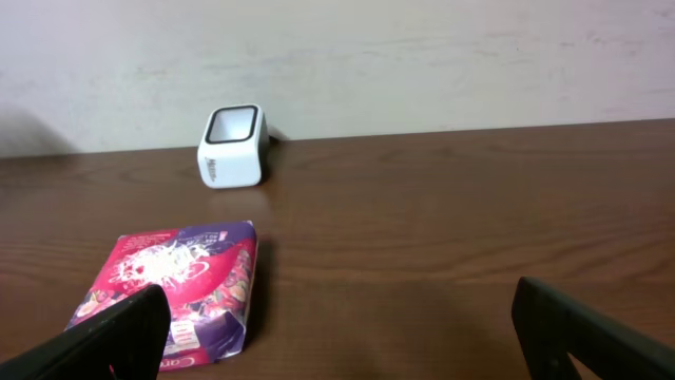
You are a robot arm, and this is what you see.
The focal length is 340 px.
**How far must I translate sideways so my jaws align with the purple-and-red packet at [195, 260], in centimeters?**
11.3 cm to the left

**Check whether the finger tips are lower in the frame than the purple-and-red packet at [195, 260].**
yes

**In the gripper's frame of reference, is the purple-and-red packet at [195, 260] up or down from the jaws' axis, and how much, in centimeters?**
9.5 cm down

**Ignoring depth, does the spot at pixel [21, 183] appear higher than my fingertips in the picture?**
yes

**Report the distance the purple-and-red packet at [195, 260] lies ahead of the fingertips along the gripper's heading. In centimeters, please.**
15.4 cm

